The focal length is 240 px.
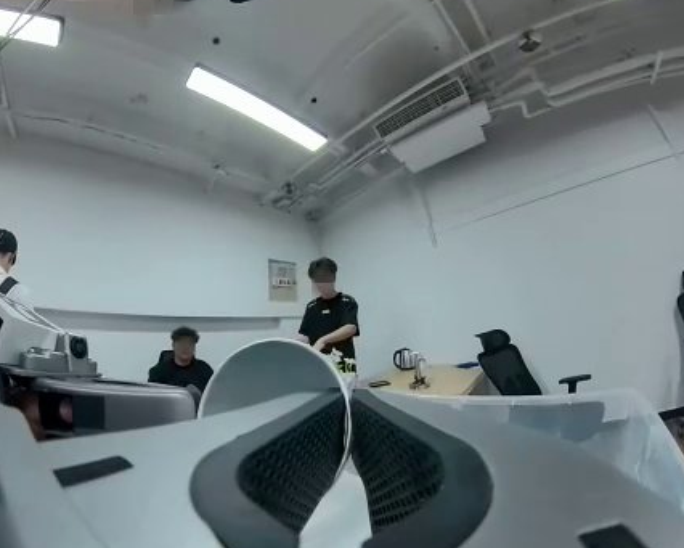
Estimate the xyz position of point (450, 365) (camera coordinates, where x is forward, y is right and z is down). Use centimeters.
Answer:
(214.0, 102.9, 88.7)

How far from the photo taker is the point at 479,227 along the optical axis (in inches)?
85.05

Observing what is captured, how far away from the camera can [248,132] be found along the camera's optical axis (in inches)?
88.32

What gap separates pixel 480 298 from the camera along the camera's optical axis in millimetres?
2100

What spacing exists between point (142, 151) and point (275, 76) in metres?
1.539

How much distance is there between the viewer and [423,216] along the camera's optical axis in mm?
2571

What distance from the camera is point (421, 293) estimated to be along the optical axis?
2510 millimetres

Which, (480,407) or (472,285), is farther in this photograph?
(472,285)

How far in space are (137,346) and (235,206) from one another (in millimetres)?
1823

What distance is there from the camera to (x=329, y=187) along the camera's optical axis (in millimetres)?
3192

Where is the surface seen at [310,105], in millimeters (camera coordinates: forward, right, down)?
(2074, -321, -1645)

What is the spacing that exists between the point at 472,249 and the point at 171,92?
3173mm

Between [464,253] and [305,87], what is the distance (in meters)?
2.194

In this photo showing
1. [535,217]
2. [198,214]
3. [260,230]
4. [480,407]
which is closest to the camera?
[480,407]

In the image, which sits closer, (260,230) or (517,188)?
(517,188)

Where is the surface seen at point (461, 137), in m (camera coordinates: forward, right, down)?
(1.940, 1.117, -1.279)

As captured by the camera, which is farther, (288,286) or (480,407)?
(288,286)

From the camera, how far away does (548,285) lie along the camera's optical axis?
1702 millimetres

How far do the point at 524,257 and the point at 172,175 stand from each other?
11.864ft

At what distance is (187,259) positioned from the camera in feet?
7.329

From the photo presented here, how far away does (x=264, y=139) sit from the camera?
237.1 cm

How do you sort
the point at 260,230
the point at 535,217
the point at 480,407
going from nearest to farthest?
the point at 480,407
the point at 535,217
the point at 260,230

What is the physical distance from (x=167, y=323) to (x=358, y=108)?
2.807 metres
